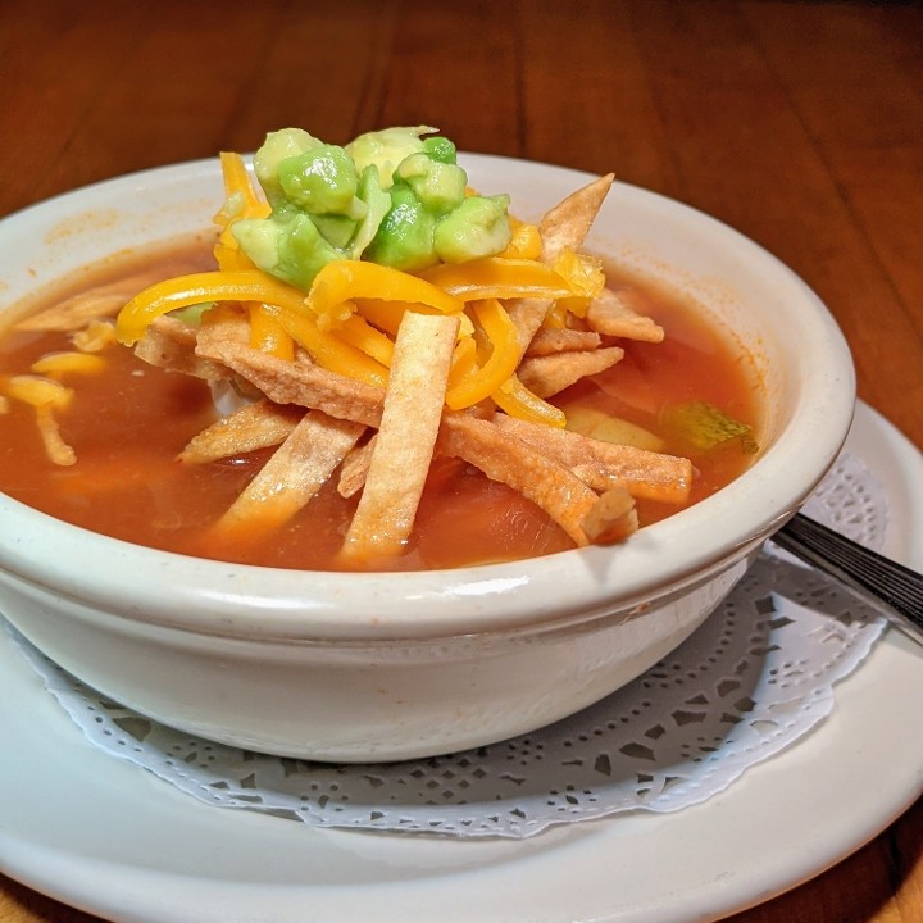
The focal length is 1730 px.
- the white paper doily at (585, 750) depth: 309 mm
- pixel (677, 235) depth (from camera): 402 mm
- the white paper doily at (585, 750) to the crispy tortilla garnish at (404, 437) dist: 66 mm
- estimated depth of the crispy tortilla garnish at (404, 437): 293 mm
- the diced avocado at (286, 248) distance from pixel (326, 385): 26 mm
